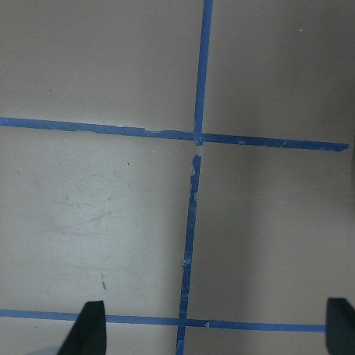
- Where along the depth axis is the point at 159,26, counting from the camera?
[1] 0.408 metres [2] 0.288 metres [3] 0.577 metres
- 1
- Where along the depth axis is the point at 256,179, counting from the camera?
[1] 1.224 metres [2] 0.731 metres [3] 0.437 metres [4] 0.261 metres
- 3
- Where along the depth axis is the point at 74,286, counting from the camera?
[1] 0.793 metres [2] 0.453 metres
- 2
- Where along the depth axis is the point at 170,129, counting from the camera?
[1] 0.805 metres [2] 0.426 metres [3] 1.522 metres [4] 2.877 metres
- 2
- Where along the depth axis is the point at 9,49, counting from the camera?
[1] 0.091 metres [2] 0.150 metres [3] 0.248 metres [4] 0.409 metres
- 4
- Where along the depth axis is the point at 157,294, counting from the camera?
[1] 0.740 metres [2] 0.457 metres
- 2
